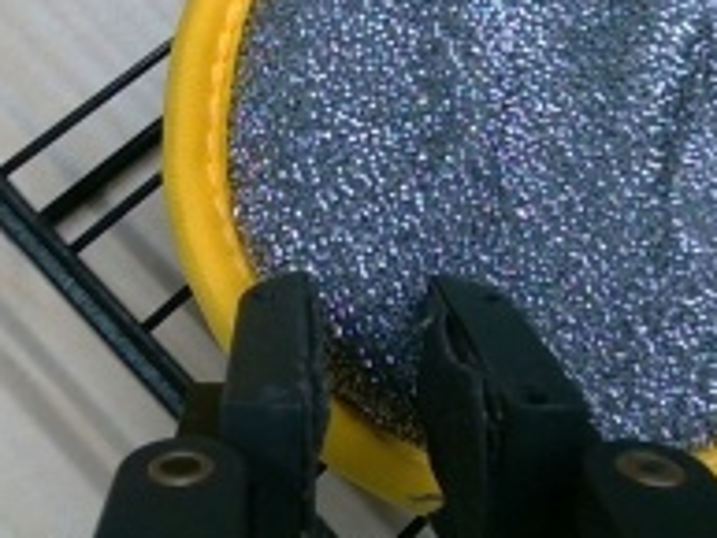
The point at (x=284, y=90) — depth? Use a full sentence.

The distance from the camera to the point at (x=284, y=90) is 112 millimetres.

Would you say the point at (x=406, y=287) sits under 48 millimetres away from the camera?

No.

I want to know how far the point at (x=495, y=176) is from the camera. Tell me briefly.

The point at (x=495, y=176) sits 112 millimetres from the camera.

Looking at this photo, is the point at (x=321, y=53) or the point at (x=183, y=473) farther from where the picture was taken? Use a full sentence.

Of the two, the point at (x=321, y=53) and the point at (x=183, y=473), the farther is the point at (x=321, y=53).

